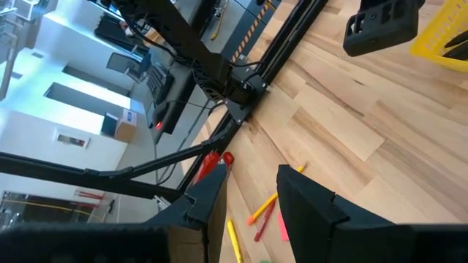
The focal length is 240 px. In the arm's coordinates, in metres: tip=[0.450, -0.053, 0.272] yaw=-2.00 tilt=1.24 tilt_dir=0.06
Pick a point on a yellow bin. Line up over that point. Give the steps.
Yellow bin: pixel (447, 25)
Going straight down, the gripper lands at: (459, 247)
Offset right in the picture ≈ 0.106 m, after correcting for the viewing angle (in raw pixels, the point is left of the landing spot)
Offset up in the picture ≈ 0.227 m
Picture right, in the arm's axes = (cos(yaw), sin(yaw)) = (cos(-2.00), sin(-2.00)) = (-0.416, -0.909)
Picture up, in the arm's axes = (-sin(yaw), cos(yaw)) = (0.909, -0.416)
Move = offset right × picture right + offset up × picture up = 0.106 × (-0.416, -0.909) + 0.227 × (0.909, -0.416) = (0.162, -0.191) m
Goal = tip + move = (0.450, -0.053) + (0.162, -0.191) = (0.612, -0.244) m
Length of the move = √(0.162² + (-0.191)²) = 0.250 m
Lined up before moving (within 0.02 m)? 0.250 ≥ 0.02, so no
